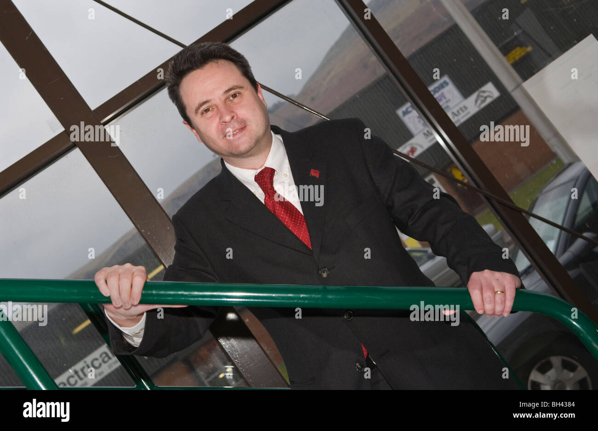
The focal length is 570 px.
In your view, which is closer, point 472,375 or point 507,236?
point 472,375

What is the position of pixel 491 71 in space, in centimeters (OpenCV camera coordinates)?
(101, -75, 297)

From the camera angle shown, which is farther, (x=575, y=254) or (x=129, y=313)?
(x=575, y=254)

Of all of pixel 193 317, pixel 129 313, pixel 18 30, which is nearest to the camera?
pixel 129 313

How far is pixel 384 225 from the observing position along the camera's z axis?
5.59ft

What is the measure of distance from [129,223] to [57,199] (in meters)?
0.34

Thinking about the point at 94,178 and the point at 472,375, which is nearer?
the point at 472,375

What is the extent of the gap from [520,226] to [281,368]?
4.40 feet

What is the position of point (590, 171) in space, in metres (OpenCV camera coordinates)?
(1.49, -0.22, 2.90)

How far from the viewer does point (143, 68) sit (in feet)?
8.65

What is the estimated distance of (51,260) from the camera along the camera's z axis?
2.56 m

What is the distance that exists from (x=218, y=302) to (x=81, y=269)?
155cm

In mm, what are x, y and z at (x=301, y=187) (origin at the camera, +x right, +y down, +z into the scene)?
(8, -84, 1715)

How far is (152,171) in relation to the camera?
2.60 metres

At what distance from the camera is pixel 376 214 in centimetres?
171

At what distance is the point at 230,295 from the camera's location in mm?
1247

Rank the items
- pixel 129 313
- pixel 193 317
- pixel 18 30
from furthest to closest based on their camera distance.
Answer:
1. pixel 18 30
2. pixel 193 317
3. pixel 129 313

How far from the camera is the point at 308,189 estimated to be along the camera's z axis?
5.61 ft

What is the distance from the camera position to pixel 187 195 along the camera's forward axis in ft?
8.73

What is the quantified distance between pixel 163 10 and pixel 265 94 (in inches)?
24.6

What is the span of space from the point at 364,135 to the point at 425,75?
4.08 ft

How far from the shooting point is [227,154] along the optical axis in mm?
1803

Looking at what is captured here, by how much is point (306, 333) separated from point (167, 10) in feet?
6.01
